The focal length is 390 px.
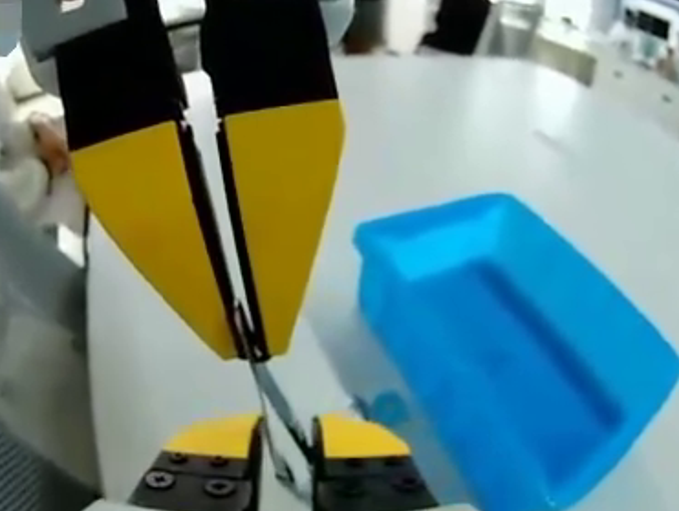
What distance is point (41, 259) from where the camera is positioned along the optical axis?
199 millimetres

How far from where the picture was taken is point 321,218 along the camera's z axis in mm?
67

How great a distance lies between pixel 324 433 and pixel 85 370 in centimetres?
17.9

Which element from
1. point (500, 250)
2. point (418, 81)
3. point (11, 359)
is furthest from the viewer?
point (418, 81)

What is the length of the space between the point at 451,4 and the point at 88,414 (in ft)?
6.05

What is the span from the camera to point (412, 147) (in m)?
0.42

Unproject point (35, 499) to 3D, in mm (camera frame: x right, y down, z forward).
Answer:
(-139, 125, 117)

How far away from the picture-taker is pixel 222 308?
0.07 meters

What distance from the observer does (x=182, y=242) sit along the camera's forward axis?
6.3cm

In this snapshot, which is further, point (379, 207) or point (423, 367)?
point (379, 207)

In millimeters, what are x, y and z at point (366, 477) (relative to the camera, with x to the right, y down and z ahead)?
(7, 47, 74)

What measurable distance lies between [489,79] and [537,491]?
81.7cm

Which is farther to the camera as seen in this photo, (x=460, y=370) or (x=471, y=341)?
(x=471, y=341)

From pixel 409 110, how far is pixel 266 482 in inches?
19.39

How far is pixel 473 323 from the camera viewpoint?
0.747 feet

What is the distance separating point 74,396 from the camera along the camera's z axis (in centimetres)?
17.4

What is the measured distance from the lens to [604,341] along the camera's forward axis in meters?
0.18

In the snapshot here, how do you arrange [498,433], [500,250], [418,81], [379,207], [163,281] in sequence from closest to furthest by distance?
[163,281] < [498,433] < [500,250] < [379,207] < [418,81]

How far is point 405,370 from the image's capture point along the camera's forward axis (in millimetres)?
196

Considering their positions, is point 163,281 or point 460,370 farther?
point 460,370

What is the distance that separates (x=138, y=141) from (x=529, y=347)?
23.1 cm

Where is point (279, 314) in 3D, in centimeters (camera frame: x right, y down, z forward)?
(-1.1, 1.1, 7.1)

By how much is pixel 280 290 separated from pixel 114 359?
172 mm
